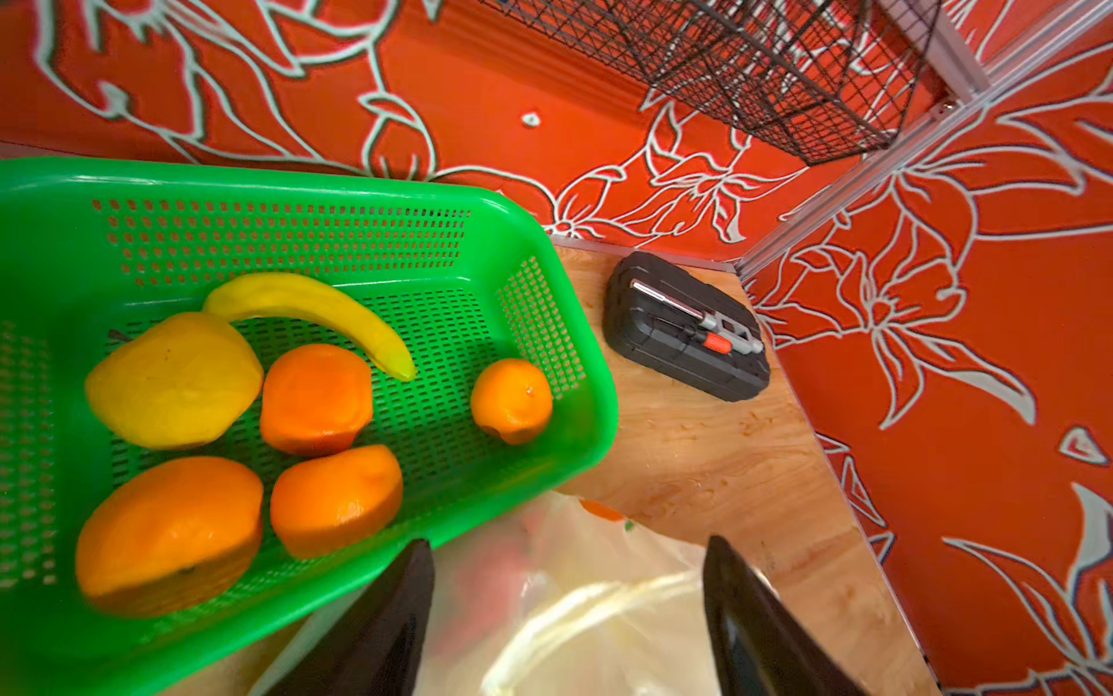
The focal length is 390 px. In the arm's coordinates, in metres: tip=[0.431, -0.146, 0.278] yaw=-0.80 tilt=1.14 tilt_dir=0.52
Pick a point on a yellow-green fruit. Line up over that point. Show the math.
Yellow-green fruit: pixel (175, 385)
Going straight down, the gripper lands at: (391, 608)
Offset right in the picture ≈ -0.147 m
Offset up in the picture ≈ 0.094 m
Picture right, in the arm's axes = (cos(yaw), sin(yaw)) = (cos(-0.80), sin(-0.80)) = (0.697, -0.717)
Picture up, in the arm's axes = (-sin(yaw), cos(yaw)) = (0.717, 0.697)
Move = offset right · picture right + offset up · picture up = -0.147 · (0.697, -0.717) + 0.094 · (0.717, 0.697) = (-0.035, 0.171) m
Target = tip + move = (0.431, -0.146) + (-0.035, 0.171) = (0.396, 0.025) m
Length of the move = √((-0.035)² + 0.171²) = 0.175 m
Lined up to begin with (within 0.02 m)? 0.175 ≥ 0.02, so no
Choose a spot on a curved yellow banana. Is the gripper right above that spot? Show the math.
Curved yellow banana: pixel (253, 296)
Going straight down, the gripper lands at: (391, 608)
Offset right in the picture ≈ -0.148 m
Offset up in the picture ≈ 0.184 m
Picture right, in the arm's axes = (cos(yaw), sin(yaw)) = (cos(-0.80), sin(-0.80)) = (0.697, -0.717)
Picture up, in the arm's axes = (-sin(yaw), cos(yaw)) = (0.717, 0.697)
Move = offset right · picture right + offset up · picture up = -0.148 · (0.697, -0.717) + 0.184 · (0.717, 0.697) = (0.029, 0.234) m
Target = tip + move = (0.431, -0.146) + (0.029, 0.234) = (0.460, 0.088) m
Length of the move = √(0.029² + 0.234²) = 0.236 m
Lined up (within 0.02 m)? 0.236 ≥ 0.02, so no
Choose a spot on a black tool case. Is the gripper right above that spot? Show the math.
Black tool case: pixel (651, 332)
Going straight down, the gripper lands at: (391, 608)
Offset right in the picture ≈ 0.225 m
Offset up in the picture ≈ 0.258 m
Picture right, in the arm's axes = (cos(yaw), sin(yaw)) = (cos(-0.80), sin(-0.80)) = (0.697, -0.717)
Picture up, in the arm's axes = (-sin(yaw), cos(yaw)) = (0.717, 0.697)
Move = offset right · picture right + offset up · picture up = 0.225 · (0.697, -0.717) + 0.258 · (0.717, 0.697) = (0.342, 0.019) m
Target = tip + move = (0.431, -0.146) + (0.342, 0.019) = (0.773, -0.127) m
Length of the move = √(0.342² + 0.019²) = 0.343 m
Lined up (within 0.02 m)? 0.343 ≥ 0.02, so no
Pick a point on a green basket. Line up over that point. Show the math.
Green basket: pixel (122, 238)
Going straight down, the gripper lands at: (391, 608)
Offset right in the picture ≈ -0.217 m
Offset up in the picture ≈ 0.184 m
Picture right, in the arm's axes = (cos(yaw), sin(yaw)) = (cos(-0.80), sin(-0.80)) = (0.697, -0.717)
Picture up, in the arm's axes = (-sin(yaw), cos(yaw)) = (0.717, 0.697)
Move = offset right · picture right + offset up · picture up = -0.217 · (0.697, -0.717) + 0.184 · (0.717, 0.697) = (-0.019, 0.284) m
Target = tip + move = (0.431, -0.146) + (-0.019, 0.284) = (0.412, 0.138) m
Length of the move = √((-0.019)² + 0.284²) = 0.285 m
Lined up to begin with (within 0.02 m)? 0.285 ≥ 0.02, so no
